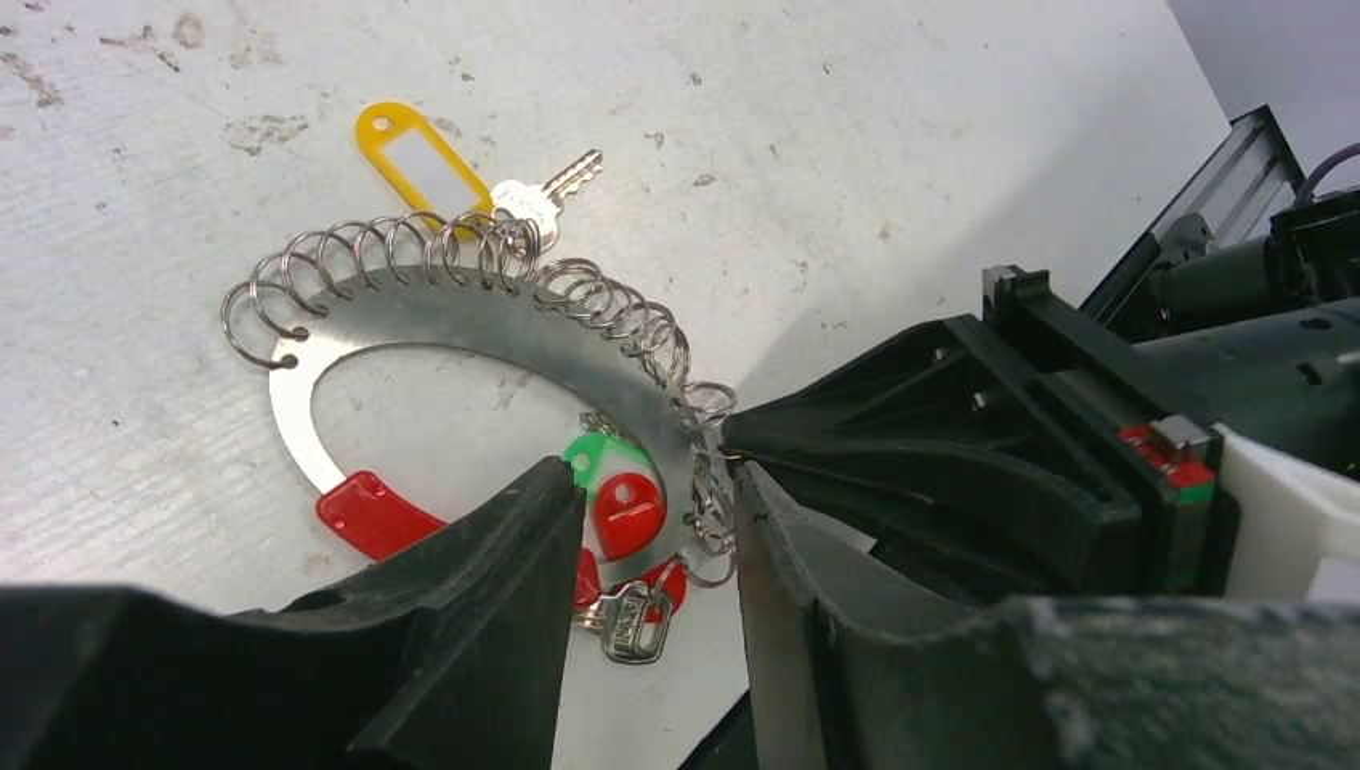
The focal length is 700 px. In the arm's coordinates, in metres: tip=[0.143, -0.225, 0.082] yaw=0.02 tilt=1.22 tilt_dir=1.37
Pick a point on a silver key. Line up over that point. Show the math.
Silver key: at (531, 201)
Spot straight below the gripper: (538, 504)
Error right in the image ≈ -0.010 m
Error up in the image ≈ 0.098 m
Image right, in the arm's axes = (cos(yaw), sin(yaw)) = (cos(0.02), sin(0.02)) = (1.000, 0.020)
Image up, in the arm's axes = (-sin(yaw), cos(yaw)) = (-0.020, 1.000)
Move = error right × image right + error up × image up = -0.010 × (1.000, 0.020) + 0.098 × (-0.020, 1.000) = (-0.012, 0.098) m
Goal = tip + move = (0.143, -0.225) + (-0.012, 0.098) = (0.131, -0.127) m
Distance to move = √((-0.012)² + 0.098²) = 0.099 m
Already lined up (within 0.02 m)? 0.099 ≥ 0.02, so no
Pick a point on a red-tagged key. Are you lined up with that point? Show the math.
Red-tagged key: at (631, 506)
Spot straight below the gripper: (538, 504)
Error right in the image ≈ 0.027 m
Error up in the image ≈ 0.000 m
Image right, in the arm's axes = (cos(yaw), sin(yaw)) = (cos(0.02), sin(0.02)) = (1.000, 0.020)
Image up, in the arm's axes = (-sin(yaw), cos(yaw)) = (-0.020, 1.000)
Move = error right × image right + error up × image up = 0.027 × (1.000, 0.020) + 0.000 × (-0.020, 1.000) = (0.027, 0.001) m
Goal = tip + move = (0.143, -0.225) + (0.027, 0.001) = (0.170, -0.224) m
Distance to move = √(0.027² + 0.001²) = 0.027 m
Lined up (within 0.02 m)? 0.027 ≥ 0.02, so no
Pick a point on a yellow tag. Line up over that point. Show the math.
Yellow tag: at (403, 145)
Spot straight below the gripper: (538, 504)
Error right in the image ≈ -0.051 m
Error up in the image ≈ 0.106 m
Image right, in the arm's axes = (cos(yaw), sin(yaw)) = (cos(0.02), sin(0.02)) = (1.000, 0.020)
Image up, in the arm's axes = (-sin(yaw), cos(yaw)) = (-0.020, 1.000)
Move = error right × image right + error up × image up = -0.051 × (1.000, 0.020) + 0.106 × (-0.020, 1.000) = (-0.053, 0.105) m
Goal = tip + move = (0.143, -0.225) + (-0.053, 0.105) = (0.090, -0.120) m
Distance to move = √((-0.053)² + 0.105²) = 0.118 m
Already lined up (within 0.02 m)? 0.118 ≥ 0.02, so no
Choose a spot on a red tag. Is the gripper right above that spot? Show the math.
Red tag: at (366, 512)
Spot straight below the gripper: (538, 504)
Error right in the image ≈ -0.048 m
Error up in the image ≈ -0.006 m
Image right, in the arm's axes = (cos(yaw), sin(yaw)) = (cos(0.02), sin(0.02)) = (1.000, 0.020)
Image up, in the arm's axes = (-sin(yaw), cos(yaw)) = (-0.020, 1.000)
Move = error right × image right + error up × image up = -0.048 × (1.000, 0.020) + (-0.006) × (-0.020, 1.000) = (-0.048, -0.007) m
Goal = tip + move = (0.143, -0.225) + (-0.048, -0.007) = (0.095, -0.232) m
Distance to move = √((-0.048)² + (-0.007)²) = 0.049 m
Lined up (within 0.02 m)? 0.049 ≥ 0.02, so no
